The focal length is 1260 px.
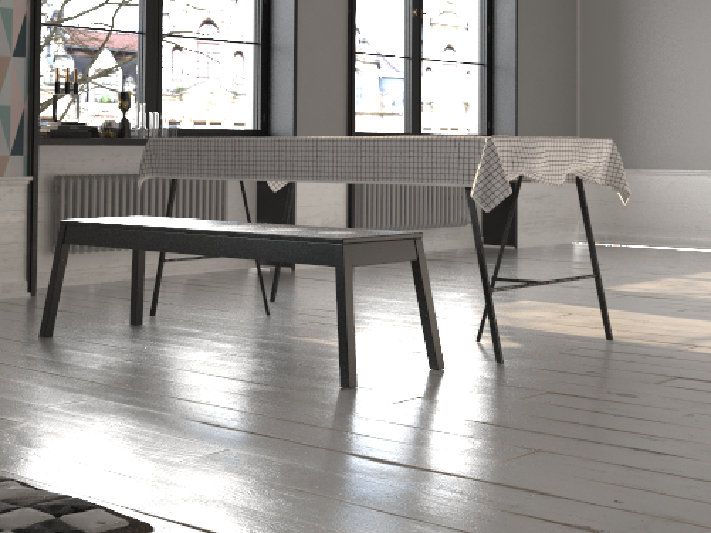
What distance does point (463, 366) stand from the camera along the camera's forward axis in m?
4.33

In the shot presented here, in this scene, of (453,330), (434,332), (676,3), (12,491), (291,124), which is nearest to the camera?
(12,491)

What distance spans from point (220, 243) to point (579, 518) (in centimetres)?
212

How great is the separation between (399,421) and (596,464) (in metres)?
0.66

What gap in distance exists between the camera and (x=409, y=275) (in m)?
7.40

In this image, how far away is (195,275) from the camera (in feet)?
24.5

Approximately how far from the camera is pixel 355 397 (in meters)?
3.82

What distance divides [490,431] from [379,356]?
1249mm

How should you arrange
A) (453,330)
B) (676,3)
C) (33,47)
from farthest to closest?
1. (676,3)
2. (33,47)
3. (453,330)

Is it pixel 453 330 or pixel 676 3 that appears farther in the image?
pixel 676 3

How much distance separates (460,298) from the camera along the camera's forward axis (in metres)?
6.30

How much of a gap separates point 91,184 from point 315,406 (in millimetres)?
3594

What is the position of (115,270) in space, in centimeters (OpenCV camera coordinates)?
(-133, 1, 721)

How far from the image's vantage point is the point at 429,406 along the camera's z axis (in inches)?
145

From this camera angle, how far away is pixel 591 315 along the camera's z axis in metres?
5.61

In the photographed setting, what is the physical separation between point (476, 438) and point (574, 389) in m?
0.74

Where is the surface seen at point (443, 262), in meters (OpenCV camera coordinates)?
(0.58, -0.02, 8.28)

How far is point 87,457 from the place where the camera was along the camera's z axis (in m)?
3.14

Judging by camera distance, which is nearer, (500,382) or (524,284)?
(500,382)

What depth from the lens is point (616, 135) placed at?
32.1ft

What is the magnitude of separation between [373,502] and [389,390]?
4.00 ft

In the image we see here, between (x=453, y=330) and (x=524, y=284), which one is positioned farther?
(x=453, y=330)

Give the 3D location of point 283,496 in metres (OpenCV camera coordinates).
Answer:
(-0.15, 0.48, 2.76)
